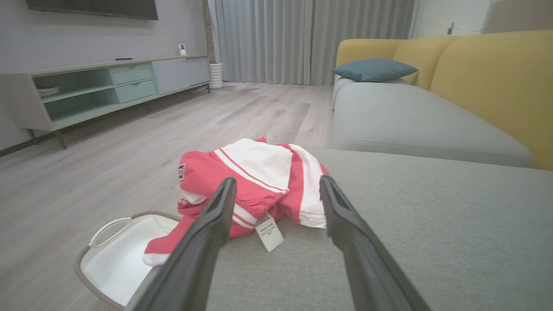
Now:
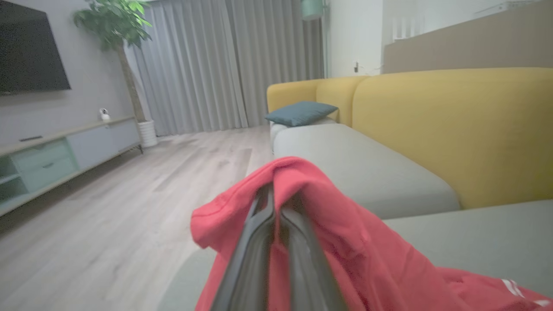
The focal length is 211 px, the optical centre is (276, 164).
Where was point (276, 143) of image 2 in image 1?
[339, 96]
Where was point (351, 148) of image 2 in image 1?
[424, 105]
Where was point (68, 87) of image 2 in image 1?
[156, 18]
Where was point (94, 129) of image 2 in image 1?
[174, 60]
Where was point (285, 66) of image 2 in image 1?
[364, 24]
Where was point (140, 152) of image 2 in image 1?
[207, 91]
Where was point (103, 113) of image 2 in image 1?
[181, 48]
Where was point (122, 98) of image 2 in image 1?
[198, 37]
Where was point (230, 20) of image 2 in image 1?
out of view
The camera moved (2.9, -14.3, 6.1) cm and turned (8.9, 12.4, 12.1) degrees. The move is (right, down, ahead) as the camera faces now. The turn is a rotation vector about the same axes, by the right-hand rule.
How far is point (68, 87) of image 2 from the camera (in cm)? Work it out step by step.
Same point in image 1: (156, 18)
Lens distortion: too large to triangulate
Depth by eye ~ 205.2 cm
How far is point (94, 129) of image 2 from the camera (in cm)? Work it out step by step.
Same point in image 1: (174, 60)
Lens distortion: too large to triangulate
Depth by eye ~ 202.3 cm
